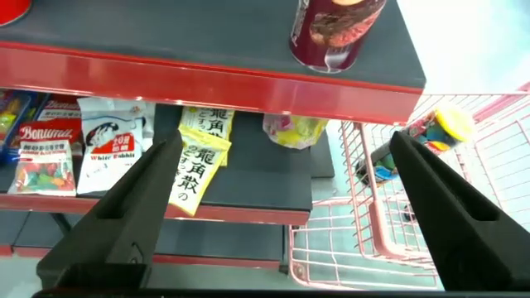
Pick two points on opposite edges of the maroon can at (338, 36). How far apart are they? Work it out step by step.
Actual size ~ 6.3 cm
Opposite edges: (290, 36), (366, 36)
Size in the image = 366 - 290 = 76 px
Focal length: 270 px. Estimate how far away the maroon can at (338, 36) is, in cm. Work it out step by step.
Distance = focal length * actual size / size in the image = 270 * 6.3 / 76 = 22.4 cm
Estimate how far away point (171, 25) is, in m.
0.253
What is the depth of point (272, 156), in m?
0.671
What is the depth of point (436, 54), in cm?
187.9
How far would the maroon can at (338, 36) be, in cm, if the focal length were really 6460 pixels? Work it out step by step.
Distance = focal length * actual size / size in the image = 6460 * 6.3 / 76 = 535.5 cm
